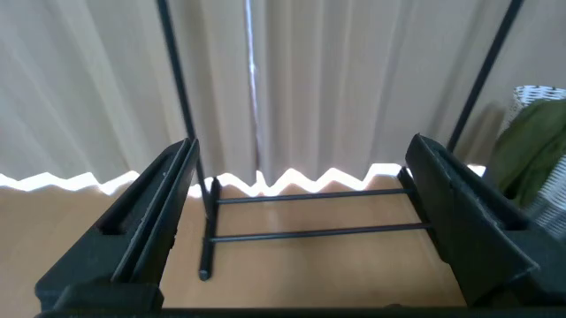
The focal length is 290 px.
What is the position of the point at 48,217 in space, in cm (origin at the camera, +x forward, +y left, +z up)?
(105.9, 85.2, -21.9)

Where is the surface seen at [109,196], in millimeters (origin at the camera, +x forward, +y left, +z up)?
(1130, 668, -149)

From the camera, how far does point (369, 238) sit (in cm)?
97.2

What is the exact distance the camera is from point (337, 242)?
0.965m

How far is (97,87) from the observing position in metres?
0.923

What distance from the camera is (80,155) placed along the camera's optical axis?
1.058 metres

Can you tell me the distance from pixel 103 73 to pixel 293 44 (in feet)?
1.871

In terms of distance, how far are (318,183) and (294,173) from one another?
0.345ft

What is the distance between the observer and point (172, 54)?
24.73 inches

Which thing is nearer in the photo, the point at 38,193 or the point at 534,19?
the point at 534,19

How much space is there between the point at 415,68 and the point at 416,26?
12.8cm

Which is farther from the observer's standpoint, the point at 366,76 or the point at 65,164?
the point at 65,164

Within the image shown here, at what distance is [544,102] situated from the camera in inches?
24.63

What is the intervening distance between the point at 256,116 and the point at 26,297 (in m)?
0.867

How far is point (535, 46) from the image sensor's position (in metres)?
0.841

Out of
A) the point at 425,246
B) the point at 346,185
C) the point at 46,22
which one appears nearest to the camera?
the point at 46,22

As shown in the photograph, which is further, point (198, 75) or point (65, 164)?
point (65, 164)

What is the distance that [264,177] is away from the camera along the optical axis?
1.113 metres

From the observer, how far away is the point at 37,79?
2.830 feet

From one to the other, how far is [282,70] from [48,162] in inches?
37.80

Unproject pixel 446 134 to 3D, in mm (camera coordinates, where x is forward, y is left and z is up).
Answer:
(1054, -608, 88)

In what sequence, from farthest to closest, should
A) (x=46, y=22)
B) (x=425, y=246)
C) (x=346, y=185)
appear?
(x=346, y=185) > (x=425, y=246) > (x=46, y=22)

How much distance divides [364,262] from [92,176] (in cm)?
107.1
